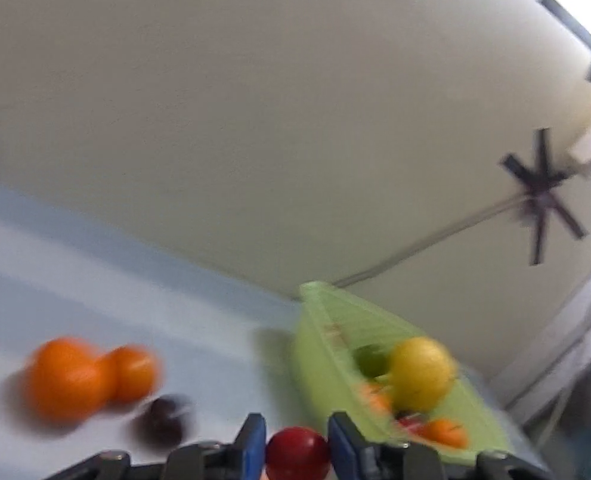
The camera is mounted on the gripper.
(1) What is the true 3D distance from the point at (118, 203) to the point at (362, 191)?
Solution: 223 millimeters
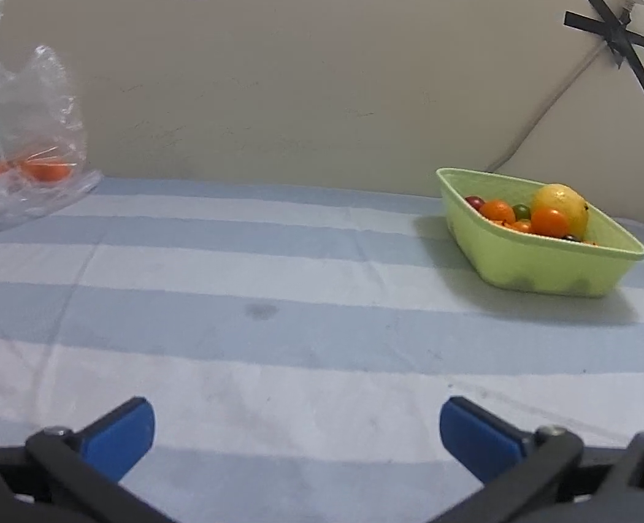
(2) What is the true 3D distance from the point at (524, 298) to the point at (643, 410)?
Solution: 134 millimeters
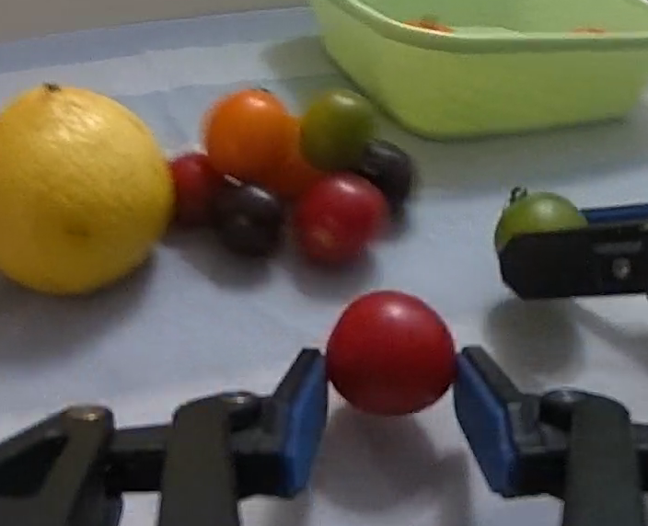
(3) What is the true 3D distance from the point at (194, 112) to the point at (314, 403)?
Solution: 207 millimeters
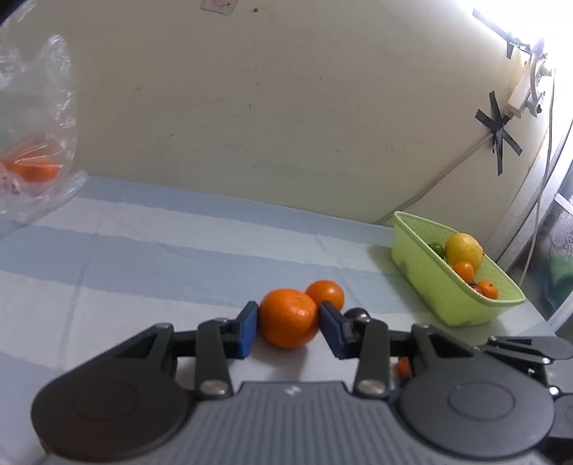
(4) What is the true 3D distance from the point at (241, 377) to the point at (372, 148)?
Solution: 324 millimeters
